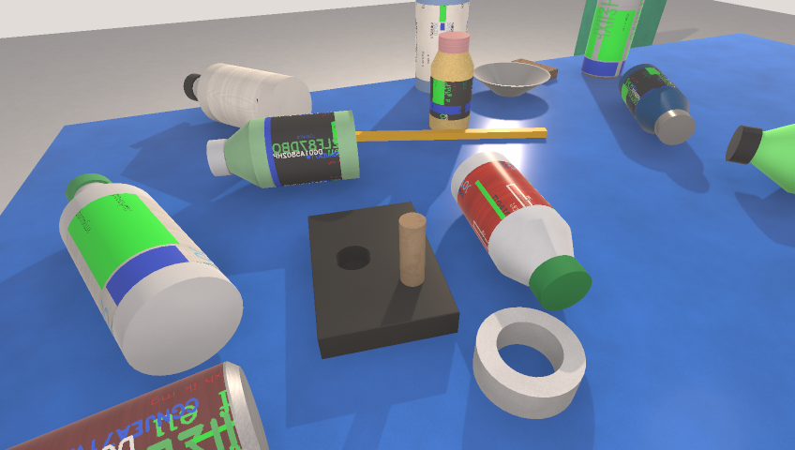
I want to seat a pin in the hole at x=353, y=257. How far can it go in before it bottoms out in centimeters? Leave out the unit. 1.3
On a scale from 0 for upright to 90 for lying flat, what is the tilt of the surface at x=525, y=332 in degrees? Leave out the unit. 0
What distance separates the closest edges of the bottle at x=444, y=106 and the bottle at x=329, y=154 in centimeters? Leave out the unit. 9.9
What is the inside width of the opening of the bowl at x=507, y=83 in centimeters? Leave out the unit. 9.1
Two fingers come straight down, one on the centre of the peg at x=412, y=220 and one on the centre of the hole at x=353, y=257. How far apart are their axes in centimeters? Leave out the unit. 4.1
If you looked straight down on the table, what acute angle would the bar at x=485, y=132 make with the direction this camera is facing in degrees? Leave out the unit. 89
